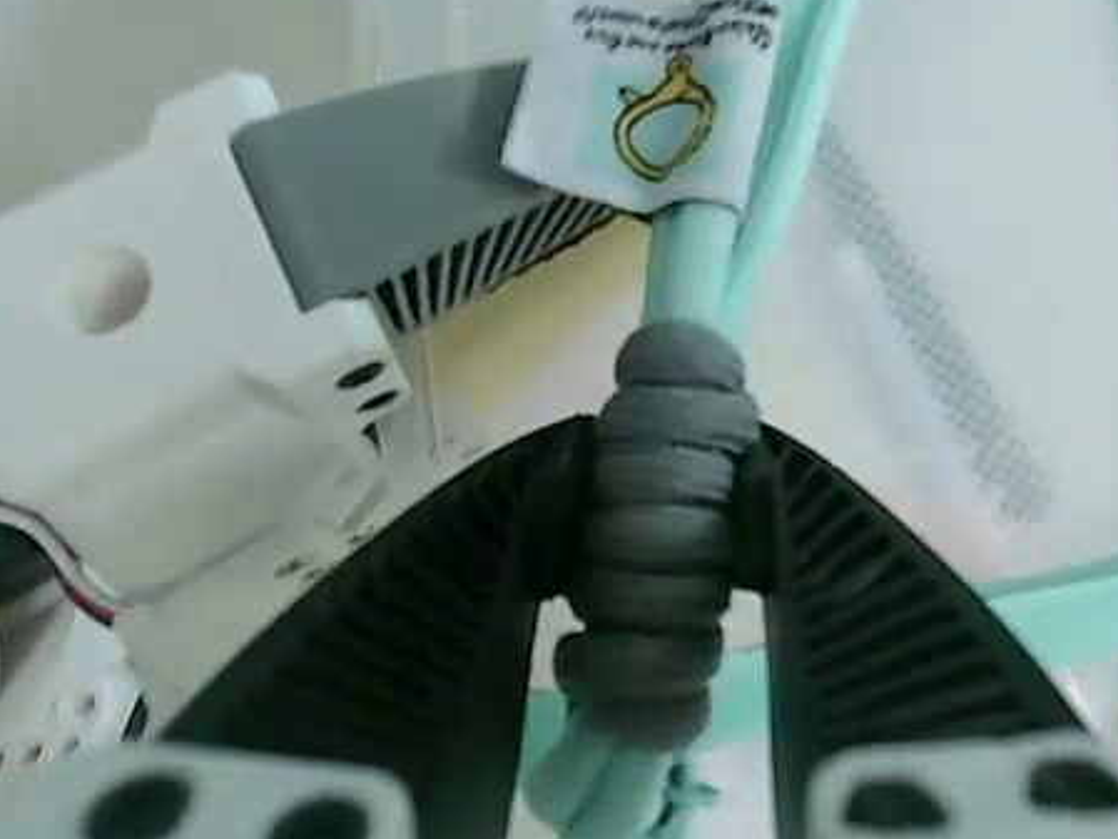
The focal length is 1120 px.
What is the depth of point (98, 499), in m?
0.134
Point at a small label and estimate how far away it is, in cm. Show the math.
Pixel: (641, 103)
Edge pixels: (529, 66), (762, 116)
Size in the image = sqrt((762 - 529)**2 + (116 - 66)**2) = 238 px
True size ~ 3.2 cm
Depth = focal length * true size / size in the image = 1120 * 3.2 / 238 = 15.1 cm
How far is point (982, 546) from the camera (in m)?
0.301
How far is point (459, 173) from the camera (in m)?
0.148
